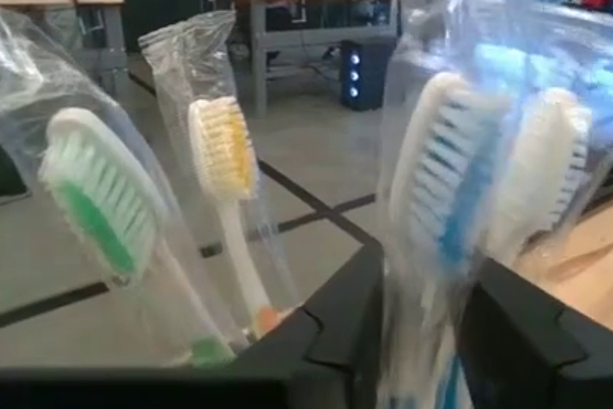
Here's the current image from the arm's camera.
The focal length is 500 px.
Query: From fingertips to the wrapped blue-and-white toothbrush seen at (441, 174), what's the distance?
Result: roughly 2.8 centimeters
